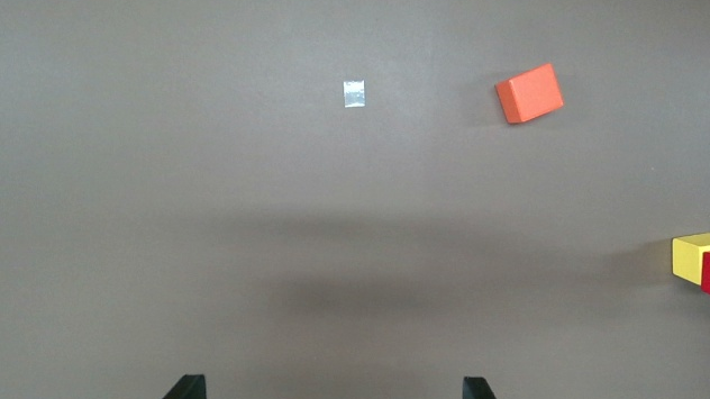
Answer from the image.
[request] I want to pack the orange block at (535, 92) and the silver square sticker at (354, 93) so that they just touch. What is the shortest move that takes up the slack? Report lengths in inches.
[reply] 5.9 in
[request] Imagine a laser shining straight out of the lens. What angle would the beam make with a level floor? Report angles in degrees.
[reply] 82°
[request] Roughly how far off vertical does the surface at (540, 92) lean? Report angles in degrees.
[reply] 88°
